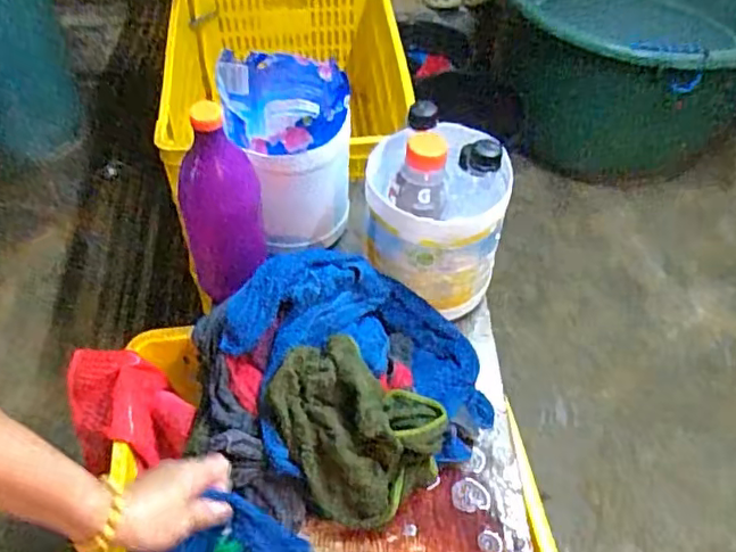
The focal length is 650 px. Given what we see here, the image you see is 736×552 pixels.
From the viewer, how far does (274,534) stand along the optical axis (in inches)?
22.39

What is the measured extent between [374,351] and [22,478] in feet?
1.044

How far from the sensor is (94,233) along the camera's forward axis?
1799 mm

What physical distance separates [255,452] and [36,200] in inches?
59.31

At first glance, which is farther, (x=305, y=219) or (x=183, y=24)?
(x=183, y=24)

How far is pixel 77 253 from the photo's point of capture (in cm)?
174.4

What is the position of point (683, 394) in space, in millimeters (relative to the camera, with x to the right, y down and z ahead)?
(684, 259, 1458)

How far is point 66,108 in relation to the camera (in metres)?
1.894

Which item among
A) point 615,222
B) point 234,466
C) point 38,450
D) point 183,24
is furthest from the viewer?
point 615,222

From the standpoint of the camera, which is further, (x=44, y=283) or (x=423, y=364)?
(x=44, y=283)

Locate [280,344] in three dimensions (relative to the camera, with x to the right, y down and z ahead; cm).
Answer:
(-8.3, 6.5, 61.2)

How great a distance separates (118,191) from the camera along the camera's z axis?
185.2cm

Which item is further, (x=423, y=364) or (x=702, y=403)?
(x=702, y=403)

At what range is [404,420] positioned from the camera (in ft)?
2.010

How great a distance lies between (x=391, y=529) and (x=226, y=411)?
0.628ft

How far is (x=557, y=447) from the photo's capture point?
130.4 centimetres

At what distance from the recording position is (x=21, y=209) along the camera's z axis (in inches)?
69.26

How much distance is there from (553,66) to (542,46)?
78 millimetres

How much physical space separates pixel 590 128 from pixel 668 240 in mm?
385

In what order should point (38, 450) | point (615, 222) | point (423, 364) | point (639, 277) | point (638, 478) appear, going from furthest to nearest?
1. point (615, 222)
2. point (639, 277)
3. point (638, 478)
4. point (423, 364)
5. point (38, 450)

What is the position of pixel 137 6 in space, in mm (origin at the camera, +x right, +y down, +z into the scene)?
(-806, -938, 2269)

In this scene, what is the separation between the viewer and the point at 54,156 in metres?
1.858

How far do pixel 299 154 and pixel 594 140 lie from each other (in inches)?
56.68
